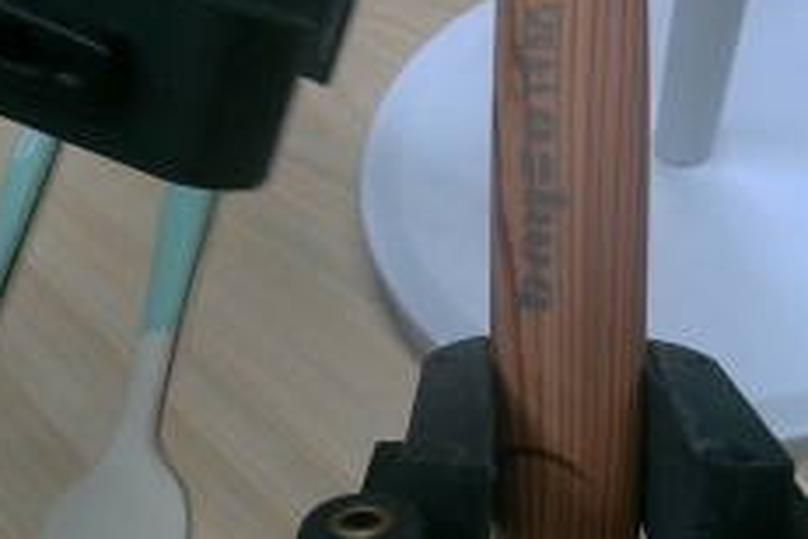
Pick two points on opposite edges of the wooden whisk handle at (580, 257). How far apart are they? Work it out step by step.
Physical size ≈ 1.7 cm
Opposite edges: (490, 256), (644, 259)
Size in the image = √((644 − 490)² + (259 − 256)²) = 154 px
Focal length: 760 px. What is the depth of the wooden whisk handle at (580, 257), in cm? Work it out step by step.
Depth = focal length × physical size / size in the image = 760 × 1.7 / 154 = 8.4 cm
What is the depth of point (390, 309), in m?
0.233
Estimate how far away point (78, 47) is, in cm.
8.4
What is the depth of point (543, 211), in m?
0.081
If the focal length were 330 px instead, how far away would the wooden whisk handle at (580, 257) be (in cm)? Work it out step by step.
Depth = focal length × physical size / size in the image = 330 × 1.7 / 154 = 3.6 cm
